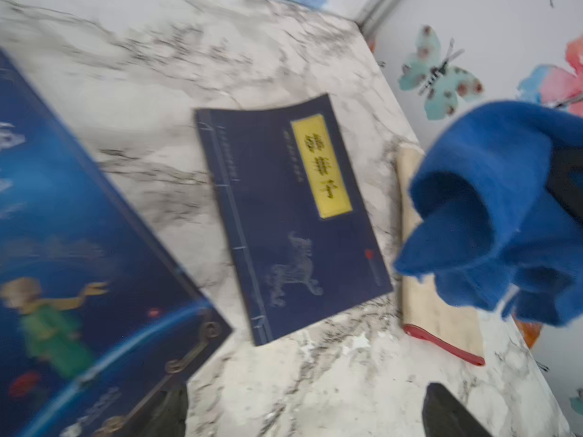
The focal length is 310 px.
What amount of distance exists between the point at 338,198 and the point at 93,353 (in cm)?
21.2

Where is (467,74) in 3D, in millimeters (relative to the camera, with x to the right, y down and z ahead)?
(263, -201, 463)

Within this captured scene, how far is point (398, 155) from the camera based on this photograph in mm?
420

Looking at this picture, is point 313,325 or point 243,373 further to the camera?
point 313,325

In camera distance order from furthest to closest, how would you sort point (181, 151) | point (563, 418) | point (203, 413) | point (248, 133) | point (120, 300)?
point (563, 418), point (248, 133), point (181, 151), point (203, 413), point (120, 300)

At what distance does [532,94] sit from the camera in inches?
16.50

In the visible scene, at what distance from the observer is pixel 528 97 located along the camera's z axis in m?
0.423

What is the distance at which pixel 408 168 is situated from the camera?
410 mm

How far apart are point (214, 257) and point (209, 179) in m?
0.060

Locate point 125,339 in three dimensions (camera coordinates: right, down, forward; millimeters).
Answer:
(-85, 58, 162)

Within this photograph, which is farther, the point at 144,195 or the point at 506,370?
the point at 506,370

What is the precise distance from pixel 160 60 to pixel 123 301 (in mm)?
199

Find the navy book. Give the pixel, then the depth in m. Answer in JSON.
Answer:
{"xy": [283, 223], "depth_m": 0.261}

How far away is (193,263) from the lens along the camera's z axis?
0.720 ft

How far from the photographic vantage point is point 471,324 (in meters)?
0.370

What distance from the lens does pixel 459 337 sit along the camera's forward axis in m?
0.346

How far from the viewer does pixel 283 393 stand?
22.2 centimetres

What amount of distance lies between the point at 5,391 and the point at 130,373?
0.047 m
